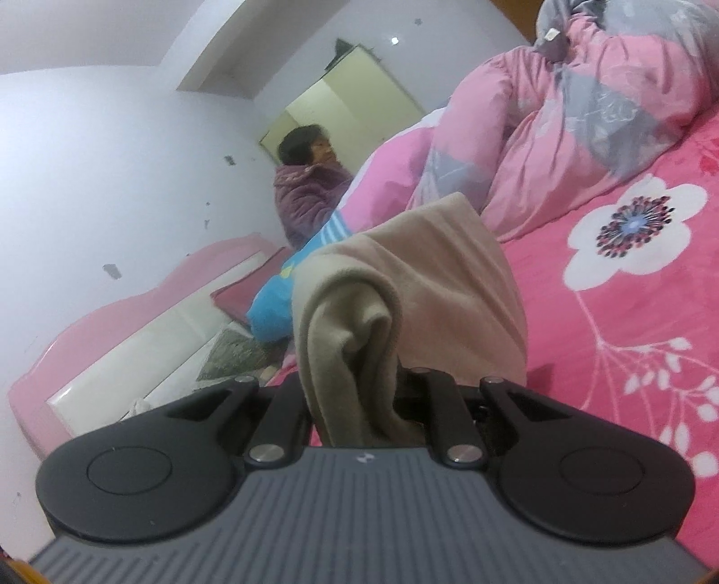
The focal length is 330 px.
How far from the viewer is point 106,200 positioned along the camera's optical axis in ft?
3.854

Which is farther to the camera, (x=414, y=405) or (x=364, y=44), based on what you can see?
(x=364, y=44)

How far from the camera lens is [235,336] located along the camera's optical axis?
45.41 inches

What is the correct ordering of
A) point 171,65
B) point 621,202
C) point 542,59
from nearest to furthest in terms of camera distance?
point 621,202 < point 542,59 < point 171,65

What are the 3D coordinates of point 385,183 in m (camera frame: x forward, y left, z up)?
(0.773, -0.048, 0.220)

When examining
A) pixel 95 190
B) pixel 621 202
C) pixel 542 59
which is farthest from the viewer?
pixel 95 190

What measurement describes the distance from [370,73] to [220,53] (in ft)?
3.815

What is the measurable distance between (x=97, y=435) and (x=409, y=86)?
106.34 inches

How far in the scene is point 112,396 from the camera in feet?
2.534

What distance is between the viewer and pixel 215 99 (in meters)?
2.258

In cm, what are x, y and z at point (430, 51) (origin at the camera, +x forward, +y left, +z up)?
(211.8, -49.6, 171.4)

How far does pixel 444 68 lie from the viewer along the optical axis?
2.138 m

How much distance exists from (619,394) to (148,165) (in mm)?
1991

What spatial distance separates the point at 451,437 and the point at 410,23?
284.9cm

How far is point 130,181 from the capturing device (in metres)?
1.331

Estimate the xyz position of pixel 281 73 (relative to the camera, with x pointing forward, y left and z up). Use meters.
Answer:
(2.484, 0.731, 1.761)

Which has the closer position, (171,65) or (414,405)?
(414,405)

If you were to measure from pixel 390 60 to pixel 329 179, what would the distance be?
67.50 inches

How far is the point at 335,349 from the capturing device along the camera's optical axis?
0.079 meters

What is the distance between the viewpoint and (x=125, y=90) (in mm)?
1517

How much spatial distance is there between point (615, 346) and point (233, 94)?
3.147 meters

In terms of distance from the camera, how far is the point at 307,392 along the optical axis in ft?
0.265

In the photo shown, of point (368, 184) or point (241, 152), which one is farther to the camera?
point (241, 152)
